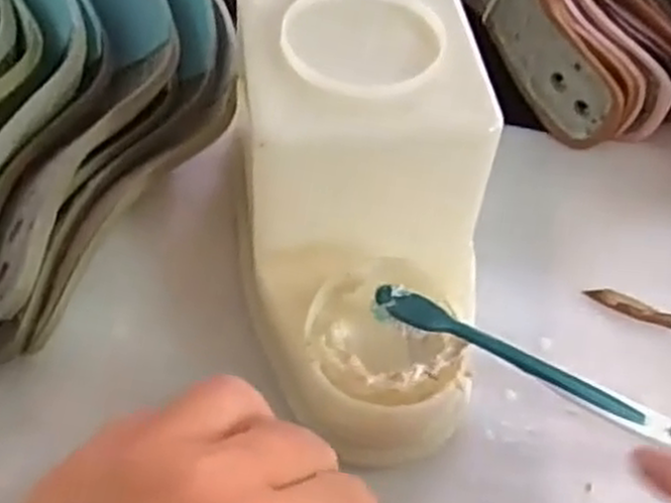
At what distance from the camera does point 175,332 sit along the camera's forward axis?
38.5 cm

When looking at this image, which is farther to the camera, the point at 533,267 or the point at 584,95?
the point at 584,95

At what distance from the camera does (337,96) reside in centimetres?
31.1

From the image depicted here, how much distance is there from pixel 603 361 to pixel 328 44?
0.632ft

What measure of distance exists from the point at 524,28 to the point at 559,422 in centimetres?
22.8

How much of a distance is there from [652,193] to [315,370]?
0.745ft

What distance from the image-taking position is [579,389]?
13.08 inches

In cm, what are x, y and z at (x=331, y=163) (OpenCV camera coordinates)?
(-0.1, -3.3, 30.7)

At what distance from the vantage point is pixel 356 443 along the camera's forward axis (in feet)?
1.083

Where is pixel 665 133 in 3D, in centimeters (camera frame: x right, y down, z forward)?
(19.8, -7.1, 47.7)

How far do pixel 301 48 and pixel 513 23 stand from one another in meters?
0.189

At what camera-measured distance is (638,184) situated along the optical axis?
43.5cm

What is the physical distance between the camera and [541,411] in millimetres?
359

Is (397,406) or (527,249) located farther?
(527,249)

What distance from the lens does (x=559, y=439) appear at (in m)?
0.351

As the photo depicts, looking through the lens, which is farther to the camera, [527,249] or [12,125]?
[527,249]

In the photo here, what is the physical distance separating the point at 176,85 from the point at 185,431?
222 millimetres

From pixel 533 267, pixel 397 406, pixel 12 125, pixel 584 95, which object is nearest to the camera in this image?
pixel 397 406

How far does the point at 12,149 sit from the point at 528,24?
282 mm

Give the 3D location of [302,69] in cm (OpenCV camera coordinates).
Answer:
(-1.3, -7.2, 31.8)

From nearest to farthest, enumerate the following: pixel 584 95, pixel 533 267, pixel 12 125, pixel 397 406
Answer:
pixel 397 406 < pixel 12 125 < pixel 533 267 < pixel 584 95

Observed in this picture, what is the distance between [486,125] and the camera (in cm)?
31.2

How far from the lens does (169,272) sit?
1.317 feet
